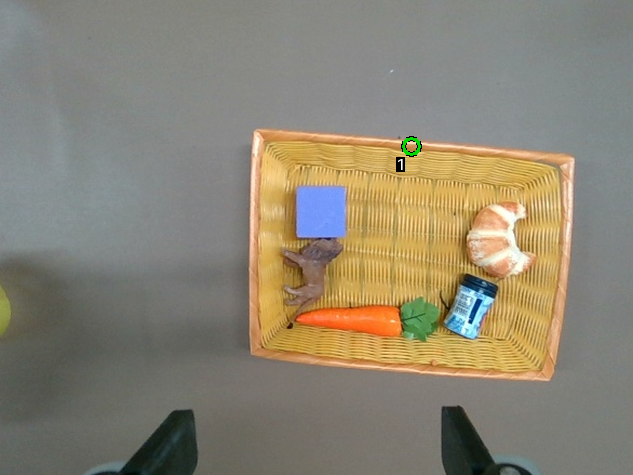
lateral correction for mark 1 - right
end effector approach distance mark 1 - 354 mm
